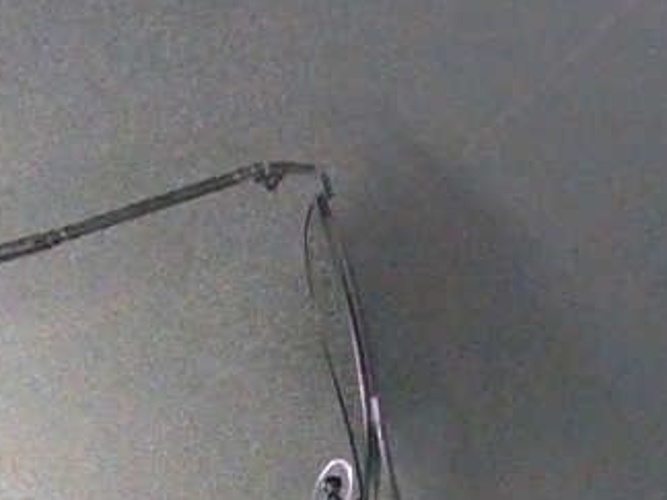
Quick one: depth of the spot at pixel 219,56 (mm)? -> Its depth is about 196 mm.
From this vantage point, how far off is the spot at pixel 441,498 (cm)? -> Roughly 19 cm from the viewpoint.
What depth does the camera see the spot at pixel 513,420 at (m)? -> It's roughly 0.20 m from the lens.
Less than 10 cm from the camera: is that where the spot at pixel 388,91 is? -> no
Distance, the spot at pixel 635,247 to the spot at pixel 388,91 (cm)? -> Around 6 cm.
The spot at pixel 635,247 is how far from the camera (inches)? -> The camera is 8 in from the spot at pixel 635,247.
